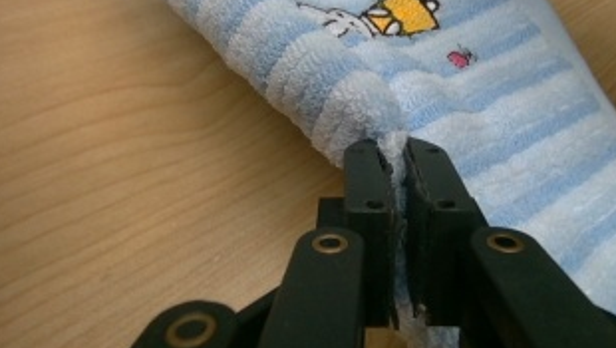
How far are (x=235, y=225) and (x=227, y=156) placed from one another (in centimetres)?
2.9

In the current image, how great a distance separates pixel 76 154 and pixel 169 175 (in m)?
0.034

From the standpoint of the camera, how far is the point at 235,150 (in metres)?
0.166

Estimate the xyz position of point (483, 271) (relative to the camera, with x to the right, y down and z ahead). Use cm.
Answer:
(2.7, 1.5, 6.4)

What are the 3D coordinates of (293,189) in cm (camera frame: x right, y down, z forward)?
(-0.5, 0.6, 15.8)

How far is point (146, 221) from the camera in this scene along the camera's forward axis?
0.485ft

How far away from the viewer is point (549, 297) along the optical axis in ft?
0.186

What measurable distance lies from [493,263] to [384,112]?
0.053 metres

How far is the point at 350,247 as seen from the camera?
2.77 inches

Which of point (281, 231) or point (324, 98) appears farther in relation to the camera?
point (281, 231)

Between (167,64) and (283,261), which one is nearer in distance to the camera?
(283,261)

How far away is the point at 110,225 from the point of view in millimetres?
146

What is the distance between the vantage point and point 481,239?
69 mm

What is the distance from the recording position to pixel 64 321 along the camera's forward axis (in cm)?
13.0

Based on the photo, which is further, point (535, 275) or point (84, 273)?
point (84, 273)

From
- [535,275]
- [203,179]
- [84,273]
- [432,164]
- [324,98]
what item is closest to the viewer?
[535,275]

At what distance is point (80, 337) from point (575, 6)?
0.959 ft

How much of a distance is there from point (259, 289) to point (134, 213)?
4.9 cm

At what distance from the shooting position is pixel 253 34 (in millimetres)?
120

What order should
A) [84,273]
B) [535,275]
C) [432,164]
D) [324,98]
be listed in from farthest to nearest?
[84,273] → [324,98] → [432,164] → [535,275]

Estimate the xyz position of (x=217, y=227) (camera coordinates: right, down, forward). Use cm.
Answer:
(-3.0, 1.8, 14.8)

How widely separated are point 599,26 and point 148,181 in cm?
25.5

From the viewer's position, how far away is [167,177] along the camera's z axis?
15.7 centimetres
